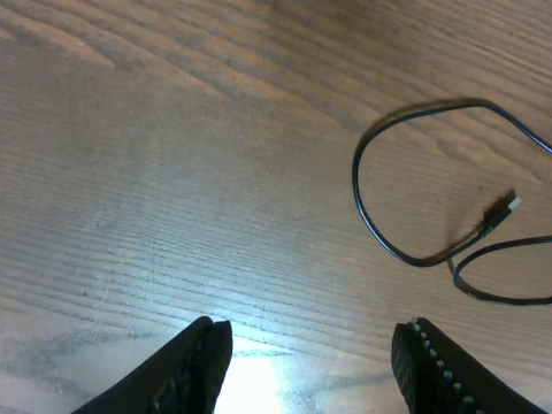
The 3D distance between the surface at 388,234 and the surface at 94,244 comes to 22 centimeters.
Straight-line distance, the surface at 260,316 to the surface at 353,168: 14 centimeters.
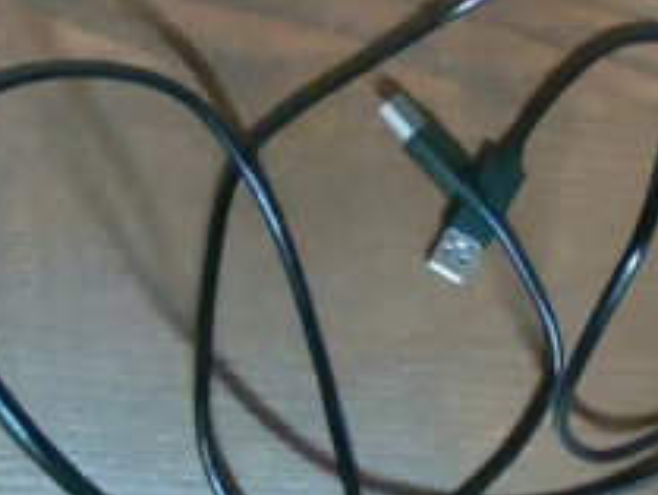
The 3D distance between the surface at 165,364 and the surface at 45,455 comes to 4 centimeters.
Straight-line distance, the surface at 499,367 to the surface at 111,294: 12 centimeters.
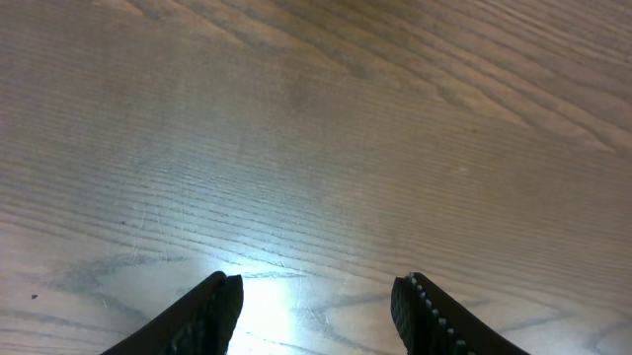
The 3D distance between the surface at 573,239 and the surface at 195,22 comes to 42 centimeters.
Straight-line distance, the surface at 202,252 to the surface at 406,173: 19 centimeters.
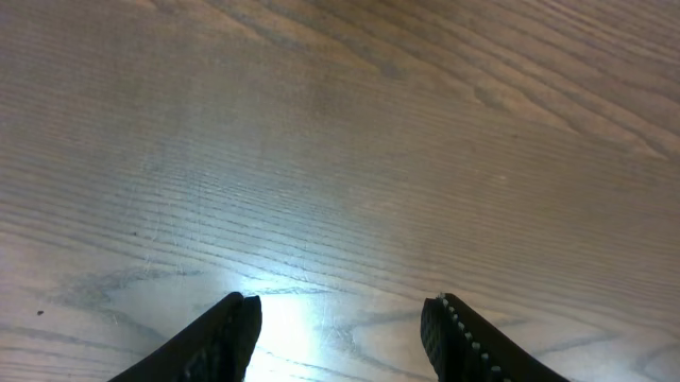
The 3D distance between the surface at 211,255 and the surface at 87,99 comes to 14 centimeters.
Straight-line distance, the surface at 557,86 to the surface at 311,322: 29 centimeters.
